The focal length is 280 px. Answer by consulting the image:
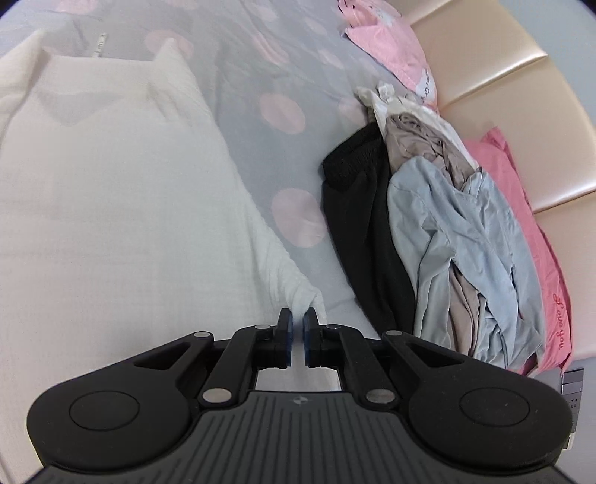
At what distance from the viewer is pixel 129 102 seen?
21.0 cm

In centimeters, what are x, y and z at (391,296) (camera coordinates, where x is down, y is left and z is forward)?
(5.8, -11.3, 32.9)

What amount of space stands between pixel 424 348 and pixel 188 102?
303 millimetres

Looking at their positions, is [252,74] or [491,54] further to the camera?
[491,54]

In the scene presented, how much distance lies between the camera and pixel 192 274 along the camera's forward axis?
0.709 ft

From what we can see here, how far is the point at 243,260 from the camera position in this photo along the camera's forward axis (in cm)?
24.8

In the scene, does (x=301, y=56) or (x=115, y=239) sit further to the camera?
(x=301, y=56)

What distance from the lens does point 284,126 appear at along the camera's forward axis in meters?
0.331

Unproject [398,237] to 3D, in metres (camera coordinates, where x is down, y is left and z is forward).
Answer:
(-0.017, -0.135, 0.364)

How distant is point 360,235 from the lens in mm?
325

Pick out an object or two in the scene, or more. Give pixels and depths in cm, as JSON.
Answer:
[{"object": "bed", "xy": [238, 123], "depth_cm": 28.7}, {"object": "pink pillowcase", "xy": [536, 261], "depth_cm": 49.1}, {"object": "garment", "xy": [104, 223], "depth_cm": 17.8}]

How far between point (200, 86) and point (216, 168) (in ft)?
0.373

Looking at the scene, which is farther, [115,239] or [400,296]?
[400,296]

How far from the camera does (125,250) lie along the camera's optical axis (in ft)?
0.610

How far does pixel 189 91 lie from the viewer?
0.255m

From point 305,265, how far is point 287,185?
0.300 ft

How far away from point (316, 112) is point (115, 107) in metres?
0.282

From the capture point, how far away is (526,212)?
0.541 meters
